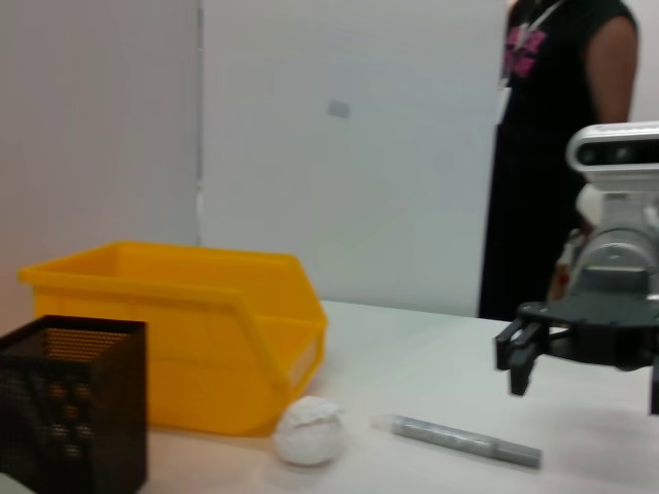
Give the pixel coordinates of a paper ball.
Answer: (306, 429)
